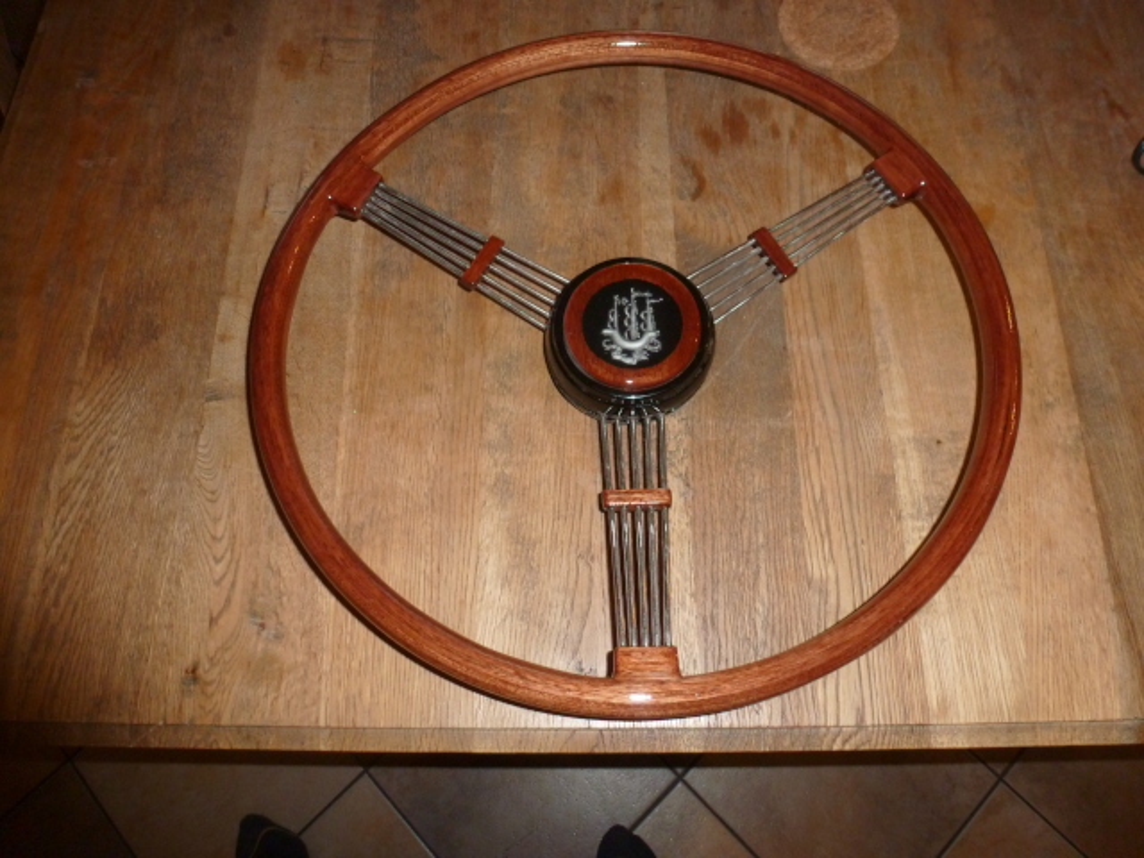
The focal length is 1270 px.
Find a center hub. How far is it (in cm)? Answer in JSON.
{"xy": [630, 336], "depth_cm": 70.8}
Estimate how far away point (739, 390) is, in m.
0.783
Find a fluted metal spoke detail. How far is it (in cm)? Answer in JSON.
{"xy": [637, 529], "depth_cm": 67.6}
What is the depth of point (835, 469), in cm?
76.8
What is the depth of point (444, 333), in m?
0.793
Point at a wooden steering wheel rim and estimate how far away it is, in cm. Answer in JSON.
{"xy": [635, 692], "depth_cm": 62.7}
